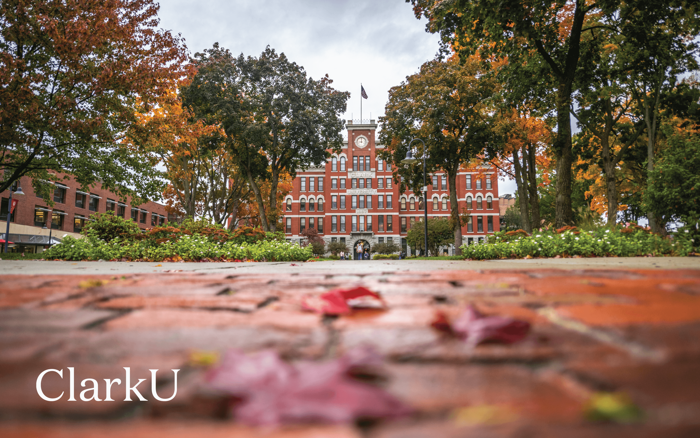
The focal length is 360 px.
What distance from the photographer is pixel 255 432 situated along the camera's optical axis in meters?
0.49

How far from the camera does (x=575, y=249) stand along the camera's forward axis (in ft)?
22.6

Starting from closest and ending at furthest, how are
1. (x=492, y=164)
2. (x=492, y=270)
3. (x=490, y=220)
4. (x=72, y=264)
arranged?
(x=492, y=270)
(x=72, y=264)
(x=492, y=164)
(x=490, y=220)

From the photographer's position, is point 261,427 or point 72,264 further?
point 72,264

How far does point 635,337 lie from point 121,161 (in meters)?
14.9

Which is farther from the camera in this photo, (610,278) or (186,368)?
(610,278)

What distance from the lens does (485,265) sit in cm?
405

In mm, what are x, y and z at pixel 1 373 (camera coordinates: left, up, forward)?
(663, -293, 682)

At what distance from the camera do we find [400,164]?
2150 centimetres

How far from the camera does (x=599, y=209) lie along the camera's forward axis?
23.9 meters

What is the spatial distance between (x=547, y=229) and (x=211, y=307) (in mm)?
9822

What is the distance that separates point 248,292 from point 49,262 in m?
5.92

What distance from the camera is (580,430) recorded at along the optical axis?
0.46 m

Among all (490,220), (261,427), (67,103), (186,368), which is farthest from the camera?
(490,220)

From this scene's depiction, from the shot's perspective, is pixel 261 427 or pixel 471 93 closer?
pixel 261 427

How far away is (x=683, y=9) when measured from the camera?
30.9 ft

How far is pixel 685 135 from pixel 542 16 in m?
6.63

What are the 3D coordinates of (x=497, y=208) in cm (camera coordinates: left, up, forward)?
(-1899, 138, 4628)

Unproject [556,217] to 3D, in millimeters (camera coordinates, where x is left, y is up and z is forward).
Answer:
(-5625, 42, 9750)

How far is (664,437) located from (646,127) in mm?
20563

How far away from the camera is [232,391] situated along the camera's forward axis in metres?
0.59

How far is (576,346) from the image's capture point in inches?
29.2

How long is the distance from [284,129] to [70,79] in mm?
10890
